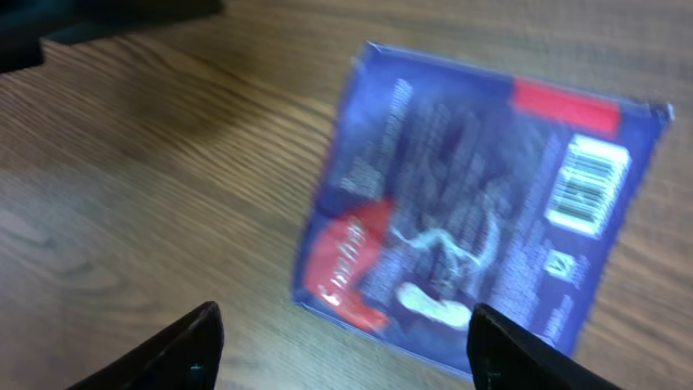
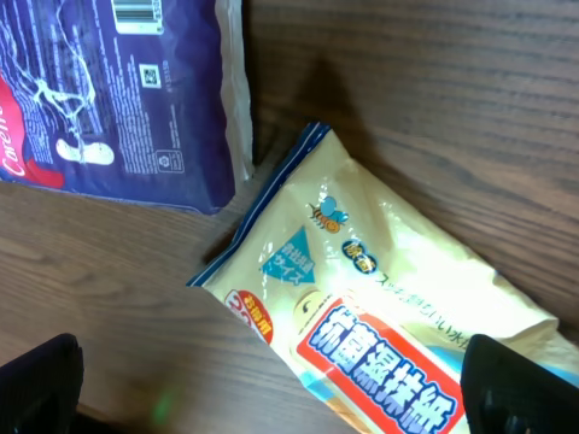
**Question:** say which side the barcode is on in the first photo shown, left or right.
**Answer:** right

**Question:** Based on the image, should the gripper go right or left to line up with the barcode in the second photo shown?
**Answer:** left

